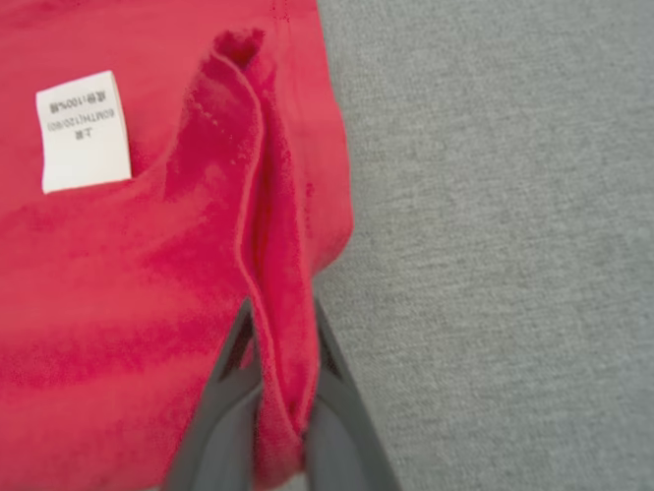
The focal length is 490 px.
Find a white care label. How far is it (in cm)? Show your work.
Pixel: (79, 106)
Edge pixels: (71, 81), (88, 185)
Size in pixels = √((88 - 71)² + (185 - 81)²) = 105 px
Actual size ≈ 3.1 cm
Depth = focal length × actual size / size in pixels = 490 × 3.1 / 105 = 14.5 cm
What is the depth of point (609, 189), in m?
0.15
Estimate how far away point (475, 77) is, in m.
0.18
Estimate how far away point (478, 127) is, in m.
0.17
